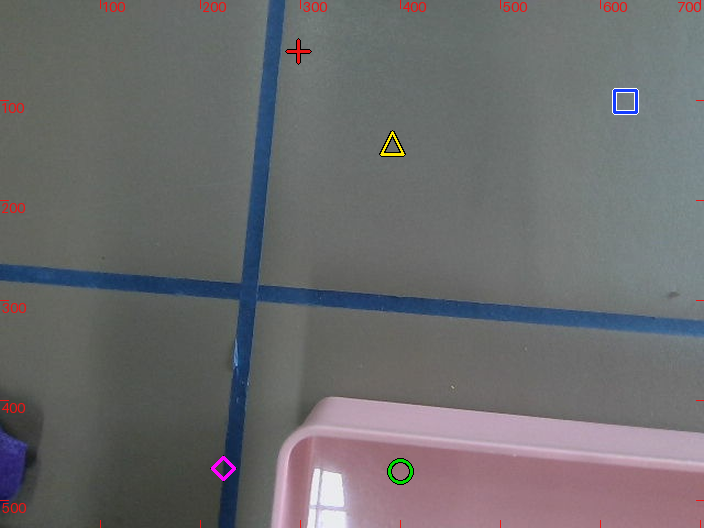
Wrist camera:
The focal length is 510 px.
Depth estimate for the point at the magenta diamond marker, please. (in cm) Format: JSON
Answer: {"value_cm": 30.1}
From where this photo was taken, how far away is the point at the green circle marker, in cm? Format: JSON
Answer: {"value_cm": 29.8}
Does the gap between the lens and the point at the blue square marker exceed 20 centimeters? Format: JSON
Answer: {"value": true}
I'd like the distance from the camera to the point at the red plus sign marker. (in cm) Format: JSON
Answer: {"value_cm": 31.5}
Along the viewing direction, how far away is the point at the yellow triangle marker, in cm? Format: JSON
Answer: {"value_cm": 31.3}
